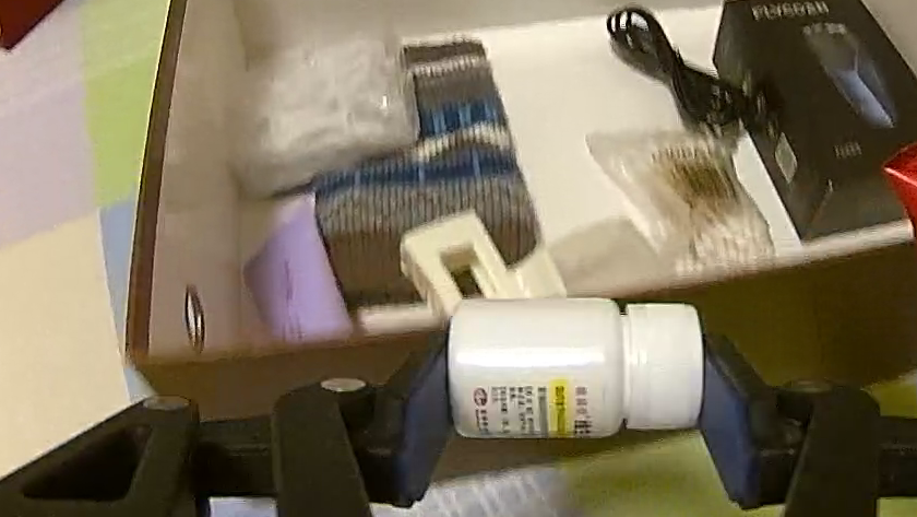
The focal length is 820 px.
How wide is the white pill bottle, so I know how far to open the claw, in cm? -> 2.4
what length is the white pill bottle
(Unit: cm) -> 4.4
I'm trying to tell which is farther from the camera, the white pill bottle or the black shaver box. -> black shaver box
